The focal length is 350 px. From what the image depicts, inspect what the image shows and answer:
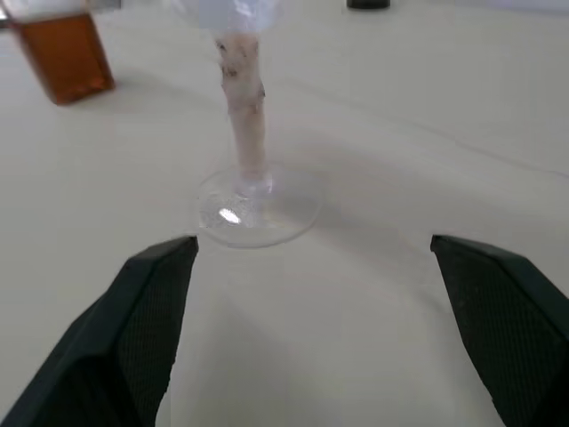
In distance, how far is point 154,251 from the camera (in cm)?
8.2

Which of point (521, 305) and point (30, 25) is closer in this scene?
point (521, 305)

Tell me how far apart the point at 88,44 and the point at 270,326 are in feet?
0.944

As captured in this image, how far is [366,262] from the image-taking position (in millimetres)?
144

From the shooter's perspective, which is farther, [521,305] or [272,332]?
[272,332]

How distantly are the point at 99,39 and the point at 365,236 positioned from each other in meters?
0.280

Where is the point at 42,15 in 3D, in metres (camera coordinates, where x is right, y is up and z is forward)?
(-0.176, 0.147, 0.260)

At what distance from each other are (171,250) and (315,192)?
0.357 feet

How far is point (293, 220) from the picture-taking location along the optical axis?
0.550ft

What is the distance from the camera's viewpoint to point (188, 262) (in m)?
0.094

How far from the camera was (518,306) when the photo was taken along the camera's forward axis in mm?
66

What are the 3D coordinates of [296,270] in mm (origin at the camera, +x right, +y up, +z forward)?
(7, -24, 144)

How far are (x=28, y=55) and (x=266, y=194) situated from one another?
233 mm

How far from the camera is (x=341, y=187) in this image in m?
0.183

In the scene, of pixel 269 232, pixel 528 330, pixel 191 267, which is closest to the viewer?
pixel 528 330

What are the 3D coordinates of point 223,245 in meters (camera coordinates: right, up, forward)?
(-0.025, -0.015, 0.156)

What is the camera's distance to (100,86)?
0.988 feet

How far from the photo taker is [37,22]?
0.851 ft

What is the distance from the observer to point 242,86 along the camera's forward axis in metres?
0.130

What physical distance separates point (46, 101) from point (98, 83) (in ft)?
0.151

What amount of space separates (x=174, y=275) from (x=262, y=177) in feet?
0.370

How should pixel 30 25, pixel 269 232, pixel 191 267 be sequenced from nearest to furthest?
1. pixel 191 267
2. pixel 269 232
3. pixel 30 25
